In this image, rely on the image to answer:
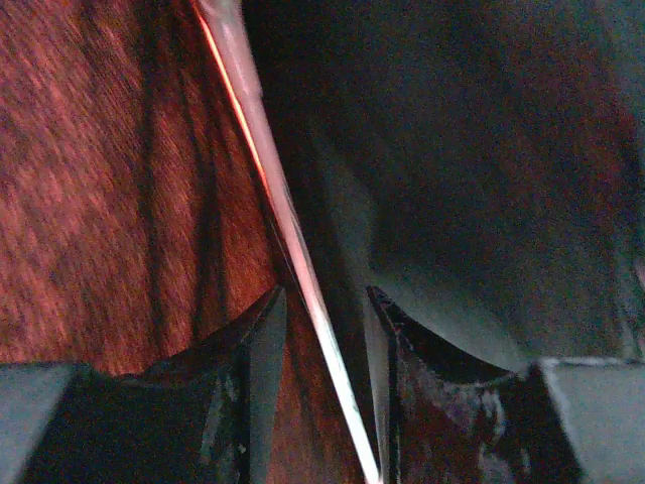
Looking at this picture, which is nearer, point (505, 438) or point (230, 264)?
point (505, 438)

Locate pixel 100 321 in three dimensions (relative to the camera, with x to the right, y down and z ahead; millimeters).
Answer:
(-77, 25, 133)

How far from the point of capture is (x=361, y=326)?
0.17 meters

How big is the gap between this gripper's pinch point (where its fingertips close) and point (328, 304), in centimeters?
1.8

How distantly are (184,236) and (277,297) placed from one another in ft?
0.14

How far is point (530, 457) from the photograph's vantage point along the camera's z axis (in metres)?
0.04

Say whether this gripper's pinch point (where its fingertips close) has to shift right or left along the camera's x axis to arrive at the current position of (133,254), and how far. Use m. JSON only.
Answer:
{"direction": "left", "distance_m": 0.066}

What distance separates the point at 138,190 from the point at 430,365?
113mm

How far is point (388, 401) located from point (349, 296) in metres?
0.07

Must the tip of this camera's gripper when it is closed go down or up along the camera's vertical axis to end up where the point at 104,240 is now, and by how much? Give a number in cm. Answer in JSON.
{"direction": "up", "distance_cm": 2.1}

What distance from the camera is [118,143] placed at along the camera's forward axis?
0.13 m

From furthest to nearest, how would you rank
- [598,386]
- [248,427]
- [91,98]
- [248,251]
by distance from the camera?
[248,251]
[91,98]
[248,427]
[598,386]

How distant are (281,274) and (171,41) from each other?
9.4cm

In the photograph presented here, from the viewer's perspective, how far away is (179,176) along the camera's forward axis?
142 millimetres

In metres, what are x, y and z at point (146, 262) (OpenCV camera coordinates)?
(-0.064, 0.006, 0.139)

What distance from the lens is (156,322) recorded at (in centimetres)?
14.2

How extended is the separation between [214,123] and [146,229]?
0.04 metres

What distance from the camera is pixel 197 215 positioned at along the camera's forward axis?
0.15 metres

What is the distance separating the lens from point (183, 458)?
57 mm

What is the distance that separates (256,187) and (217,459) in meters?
0.11

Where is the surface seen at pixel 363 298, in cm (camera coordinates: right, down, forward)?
(1.4, 2.1, 15.5)

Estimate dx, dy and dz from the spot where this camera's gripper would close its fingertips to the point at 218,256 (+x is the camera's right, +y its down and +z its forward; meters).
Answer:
(-0.039, -0.015, 0.001)

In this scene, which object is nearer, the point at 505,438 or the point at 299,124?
the point at 505,438

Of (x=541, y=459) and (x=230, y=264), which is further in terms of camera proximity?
(x=230, y=264)

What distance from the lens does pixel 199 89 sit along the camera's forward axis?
0.14 meters

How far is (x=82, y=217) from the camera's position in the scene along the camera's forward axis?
129 mm

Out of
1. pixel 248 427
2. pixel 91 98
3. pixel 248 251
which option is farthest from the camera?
pixel 248 251
